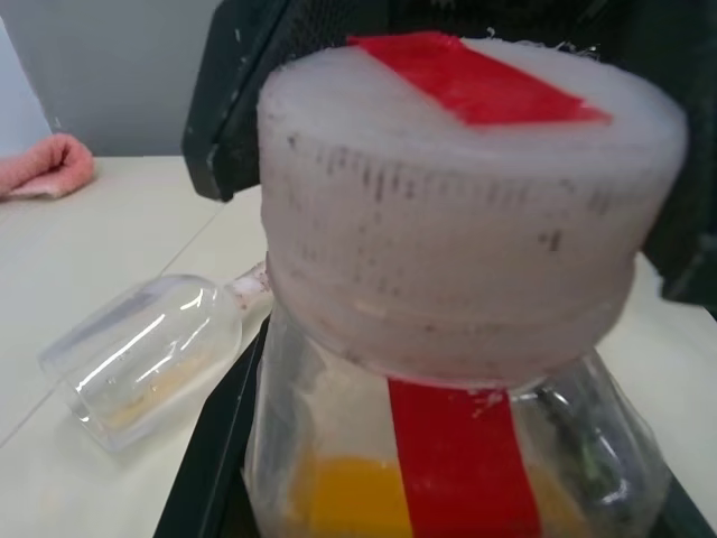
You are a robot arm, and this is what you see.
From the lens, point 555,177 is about 0.064 meters away.
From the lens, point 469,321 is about 0.063 meters away.
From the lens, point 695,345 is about 0.258 meters away.
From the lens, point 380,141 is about 0.063 meters away.
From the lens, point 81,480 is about 0.223 meters away.
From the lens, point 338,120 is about 0.065 meters away.
